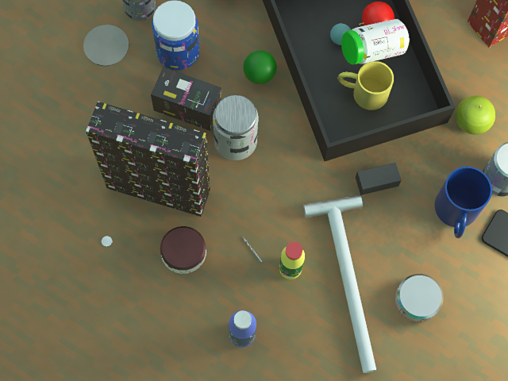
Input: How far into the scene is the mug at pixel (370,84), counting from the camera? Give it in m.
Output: 2.0
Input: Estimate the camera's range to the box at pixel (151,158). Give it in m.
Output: 1.7
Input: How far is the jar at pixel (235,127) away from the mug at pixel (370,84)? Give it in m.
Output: 0.3
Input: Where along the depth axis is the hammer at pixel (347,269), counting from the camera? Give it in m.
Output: 1.9
